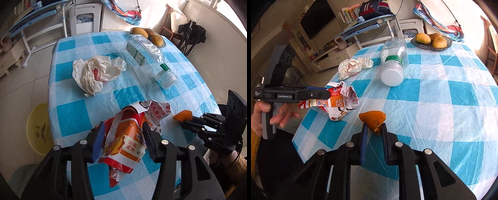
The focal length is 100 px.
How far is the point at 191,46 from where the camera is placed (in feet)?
3.039

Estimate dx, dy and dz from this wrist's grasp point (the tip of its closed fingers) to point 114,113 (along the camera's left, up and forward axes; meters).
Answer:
(0.014, 0.011, 0.031)

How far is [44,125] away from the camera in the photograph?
1.214 feet

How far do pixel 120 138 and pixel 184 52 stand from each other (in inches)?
60.80

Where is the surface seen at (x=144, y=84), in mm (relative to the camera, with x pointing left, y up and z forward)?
(-48, 34, 206)

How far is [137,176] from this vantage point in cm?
11.7

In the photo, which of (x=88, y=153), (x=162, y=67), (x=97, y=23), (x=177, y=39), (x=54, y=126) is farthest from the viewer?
(x=177, y=39)

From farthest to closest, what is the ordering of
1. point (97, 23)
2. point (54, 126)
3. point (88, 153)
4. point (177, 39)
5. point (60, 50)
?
point (177, 39) > point (97, 23) > point (60, 50) > point (54, 126) > point (88, 153)

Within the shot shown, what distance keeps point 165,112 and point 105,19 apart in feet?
4.002

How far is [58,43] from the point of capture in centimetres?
21.5

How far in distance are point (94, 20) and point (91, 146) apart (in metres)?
1.233

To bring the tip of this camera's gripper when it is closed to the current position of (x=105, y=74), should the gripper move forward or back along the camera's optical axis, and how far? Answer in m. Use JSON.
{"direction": "forward", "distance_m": 0.038}

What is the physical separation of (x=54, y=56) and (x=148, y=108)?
0.265 m

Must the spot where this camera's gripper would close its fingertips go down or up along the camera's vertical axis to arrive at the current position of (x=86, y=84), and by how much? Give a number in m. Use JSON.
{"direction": "up", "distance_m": 0.059}

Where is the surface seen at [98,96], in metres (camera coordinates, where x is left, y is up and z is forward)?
(0.045, 0.006, 0.170)

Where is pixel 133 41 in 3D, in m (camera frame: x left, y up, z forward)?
(-0.024, 0.141, 0.197)

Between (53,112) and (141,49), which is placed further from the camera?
(141,49)

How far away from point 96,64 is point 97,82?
1.35 inches

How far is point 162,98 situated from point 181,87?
0.090m

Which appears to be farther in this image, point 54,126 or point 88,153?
point 54,126

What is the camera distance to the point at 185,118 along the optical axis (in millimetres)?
159

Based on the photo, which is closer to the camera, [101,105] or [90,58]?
[101,105]

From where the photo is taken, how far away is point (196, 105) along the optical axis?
0.214 meters

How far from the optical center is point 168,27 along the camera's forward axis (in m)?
1.037

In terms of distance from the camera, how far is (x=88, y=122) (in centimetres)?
14.5

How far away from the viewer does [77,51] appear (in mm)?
212

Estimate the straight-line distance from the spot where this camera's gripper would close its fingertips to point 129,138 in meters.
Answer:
0.040
